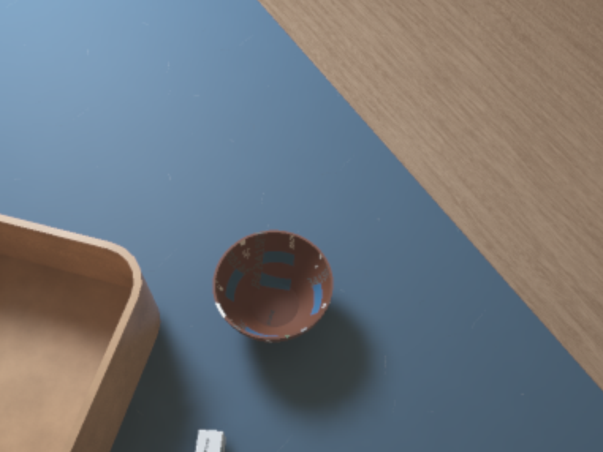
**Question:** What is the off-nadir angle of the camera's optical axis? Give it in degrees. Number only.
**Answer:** 31

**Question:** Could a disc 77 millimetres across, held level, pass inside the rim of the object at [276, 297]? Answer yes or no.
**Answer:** Yes.

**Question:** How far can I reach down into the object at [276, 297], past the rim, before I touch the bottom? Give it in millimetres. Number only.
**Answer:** 69

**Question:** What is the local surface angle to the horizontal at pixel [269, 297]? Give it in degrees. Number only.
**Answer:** 0

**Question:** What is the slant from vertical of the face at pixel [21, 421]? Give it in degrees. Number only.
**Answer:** 90

